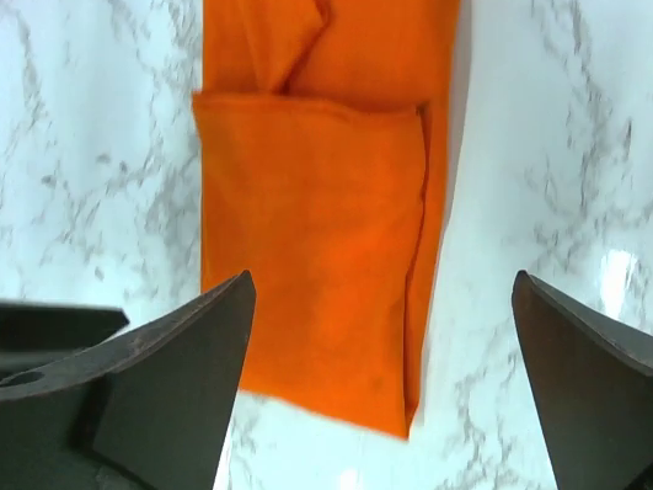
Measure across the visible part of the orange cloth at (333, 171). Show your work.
True span ≈ 15.0 cm
Edges: (203, 160), (445, 181)
Span in pixels = sqrt((445 - 203)^2 + (181 - 160)^2) = 243 px
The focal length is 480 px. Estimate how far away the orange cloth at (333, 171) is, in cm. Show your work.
Distance = focal length * true span / span in pixels = 480 * 15.0 / 243 = 29.6 cm
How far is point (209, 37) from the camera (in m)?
0.31
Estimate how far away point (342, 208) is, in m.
0.27
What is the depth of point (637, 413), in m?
0.08
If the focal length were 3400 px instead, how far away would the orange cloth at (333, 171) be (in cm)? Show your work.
Distance = focal length * true span / span in pixels = 3400 * 15.0 / 243 = 209.9 cm
